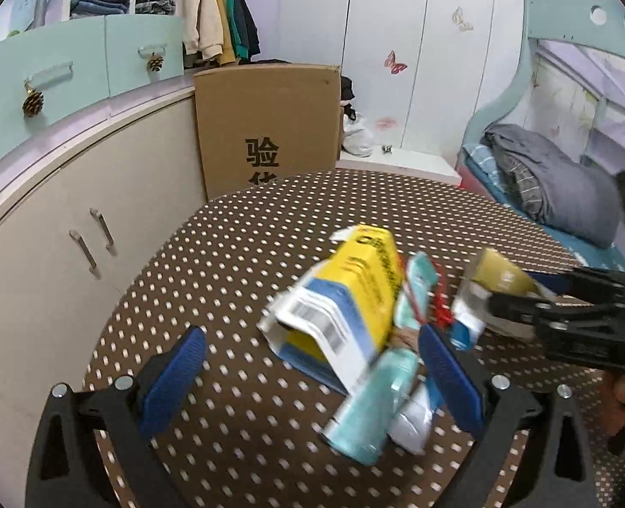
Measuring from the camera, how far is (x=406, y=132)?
4.343ft

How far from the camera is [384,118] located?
4.214 feet

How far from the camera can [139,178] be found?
52.8 centimetres

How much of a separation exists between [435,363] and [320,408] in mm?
72

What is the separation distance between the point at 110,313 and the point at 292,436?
571 millimetres

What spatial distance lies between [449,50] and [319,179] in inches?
54.13

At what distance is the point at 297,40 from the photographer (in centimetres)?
101.8

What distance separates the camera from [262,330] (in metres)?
0.163

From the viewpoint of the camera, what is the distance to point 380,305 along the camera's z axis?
0.508ft

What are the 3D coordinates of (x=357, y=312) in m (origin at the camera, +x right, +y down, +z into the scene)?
(0.024, 0.031, 0.137)

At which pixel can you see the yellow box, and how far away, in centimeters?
(351, 291), 13.6 centimeters

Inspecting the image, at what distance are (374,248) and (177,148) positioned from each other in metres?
0.739

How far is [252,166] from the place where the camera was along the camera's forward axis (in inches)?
31.69

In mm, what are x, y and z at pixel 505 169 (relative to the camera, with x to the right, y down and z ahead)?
(943, -409, 992)

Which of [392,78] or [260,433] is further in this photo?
[392,78]

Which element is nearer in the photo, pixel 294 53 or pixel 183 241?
pixel 183 241

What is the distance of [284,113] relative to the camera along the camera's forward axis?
2.241ft

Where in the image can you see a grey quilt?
[566, 188]

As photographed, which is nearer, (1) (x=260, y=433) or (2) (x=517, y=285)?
(1) (x=260, y=433)

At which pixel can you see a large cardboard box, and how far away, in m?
(265, 128), 0.717 m
